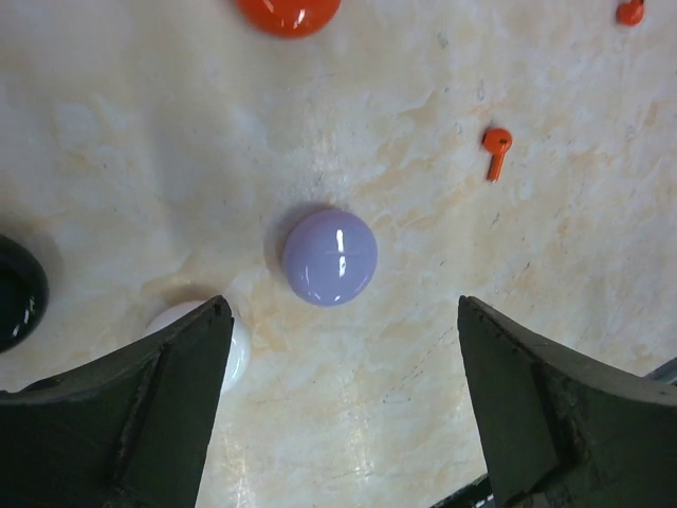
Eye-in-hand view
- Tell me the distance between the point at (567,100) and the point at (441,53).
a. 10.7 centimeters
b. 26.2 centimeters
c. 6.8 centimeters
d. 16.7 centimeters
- a
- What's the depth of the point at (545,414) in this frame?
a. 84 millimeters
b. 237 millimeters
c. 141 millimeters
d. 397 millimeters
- a
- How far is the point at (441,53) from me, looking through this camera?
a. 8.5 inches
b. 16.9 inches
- a
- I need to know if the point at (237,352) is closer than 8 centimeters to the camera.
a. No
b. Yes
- a
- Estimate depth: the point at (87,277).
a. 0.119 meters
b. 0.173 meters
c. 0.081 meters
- b
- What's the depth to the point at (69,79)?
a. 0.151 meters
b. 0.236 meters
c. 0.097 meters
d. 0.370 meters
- a
